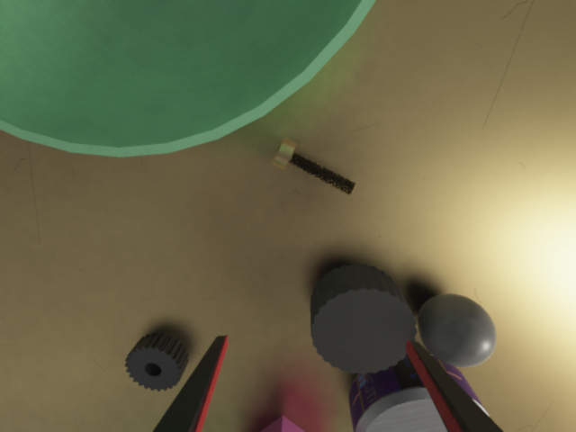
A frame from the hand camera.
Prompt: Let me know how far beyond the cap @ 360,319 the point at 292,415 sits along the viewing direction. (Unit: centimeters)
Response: Approx. 6.5 cm.

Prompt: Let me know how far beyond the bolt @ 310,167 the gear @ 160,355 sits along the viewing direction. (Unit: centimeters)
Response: Approx. 4.2 cm.

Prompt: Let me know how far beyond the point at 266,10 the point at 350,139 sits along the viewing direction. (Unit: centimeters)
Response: Approx. 2.3 cm.

